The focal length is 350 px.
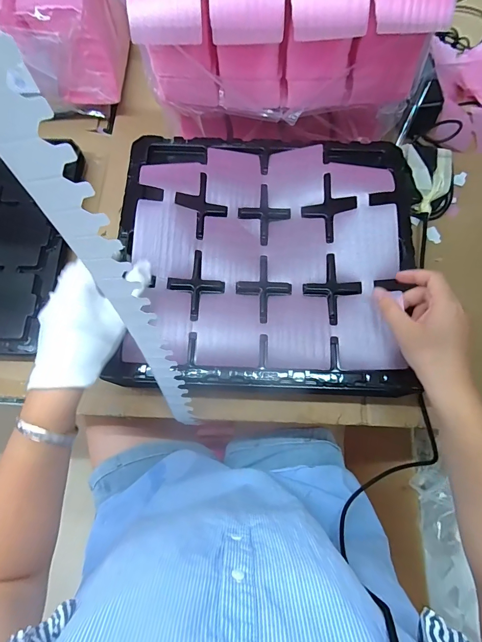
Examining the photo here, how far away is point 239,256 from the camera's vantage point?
437 mm

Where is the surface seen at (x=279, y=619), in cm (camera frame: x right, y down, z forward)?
(2.6, 20.0, 23.2)

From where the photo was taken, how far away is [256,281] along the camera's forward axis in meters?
0.43

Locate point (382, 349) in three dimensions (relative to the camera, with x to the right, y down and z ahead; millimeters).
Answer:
(159, 32, 389)

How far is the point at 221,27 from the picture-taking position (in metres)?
0.35

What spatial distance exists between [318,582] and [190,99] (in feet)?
1.77

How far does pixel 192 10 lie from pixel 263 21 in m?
0.07

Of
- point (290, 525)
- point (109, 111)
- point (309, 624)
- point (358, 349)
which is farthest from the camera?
point (109, 111)

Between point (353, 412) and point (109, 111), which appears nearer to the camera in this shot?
point (353, 412)

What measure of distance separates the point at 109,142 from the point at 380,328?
1.738 feet

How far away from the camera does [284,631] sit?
22.4cm

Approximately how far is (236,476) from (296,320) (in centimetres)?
25.6

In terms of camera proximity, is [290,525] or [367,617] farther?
[290,525]

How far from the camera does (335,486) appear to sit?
1.633ft

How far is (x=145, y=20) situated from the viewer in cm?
34.1

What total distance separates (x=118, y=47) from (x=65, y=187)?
1.712 feet

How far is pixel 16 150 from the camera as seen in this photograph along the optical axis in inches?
5.83

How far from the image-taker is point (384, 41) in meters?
0.38

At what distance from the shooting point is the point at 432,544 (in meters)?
0.66

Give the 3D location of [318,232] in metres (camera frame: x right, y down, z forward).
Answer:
(0.099, -0.111, 0.438)

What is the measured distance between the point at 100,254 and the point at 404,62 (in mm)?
422

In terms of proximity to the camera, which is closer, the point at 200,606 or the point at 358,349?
the point at 200,606

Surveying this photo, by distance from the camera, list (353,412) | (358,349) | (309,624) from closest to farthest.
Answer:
(309,624) → (358,349) → (353,412)
